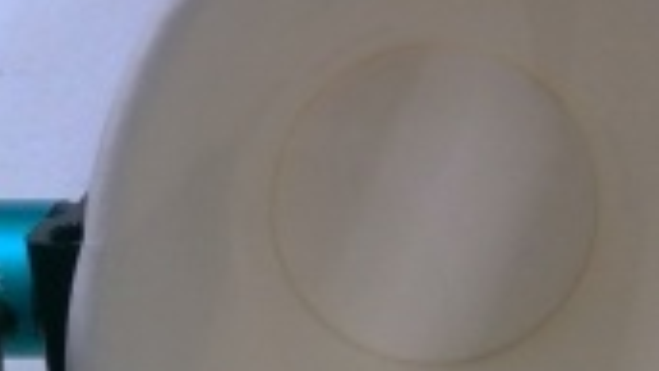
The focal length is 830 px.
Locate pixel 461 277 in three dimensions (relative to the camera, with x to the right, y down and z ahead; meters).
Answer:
(0.019, 0.013, 0.116)

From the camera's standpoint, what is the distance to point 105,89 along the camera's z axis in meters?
0.234

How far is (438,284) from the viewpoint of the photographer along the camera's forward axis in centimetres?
11.7

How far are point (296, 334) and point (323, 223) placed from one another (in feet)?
0.051

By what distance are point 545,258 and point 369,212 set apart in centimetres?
2.6

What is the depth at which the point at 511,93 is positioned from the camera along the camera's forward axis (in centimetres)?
12.5

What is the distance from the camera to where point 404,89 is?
128 millimetres

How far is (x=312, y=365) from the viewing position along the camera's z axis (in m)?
0.113

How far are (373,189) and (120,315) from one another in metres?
0.049

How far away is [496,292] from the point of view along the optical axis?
0.381ft

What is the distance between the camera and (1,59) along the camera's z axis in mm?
239

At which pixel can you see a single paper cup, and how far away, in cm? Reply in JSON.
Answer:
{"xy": [477, 261], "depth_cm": 11.6}

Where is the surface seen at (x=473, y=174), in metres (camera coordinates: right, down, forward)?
(0.021, -0.002, 0.121)

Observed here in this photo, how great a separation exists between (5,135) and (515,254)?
6.48 inches

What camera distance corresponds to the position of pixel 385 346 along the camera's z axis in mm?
118
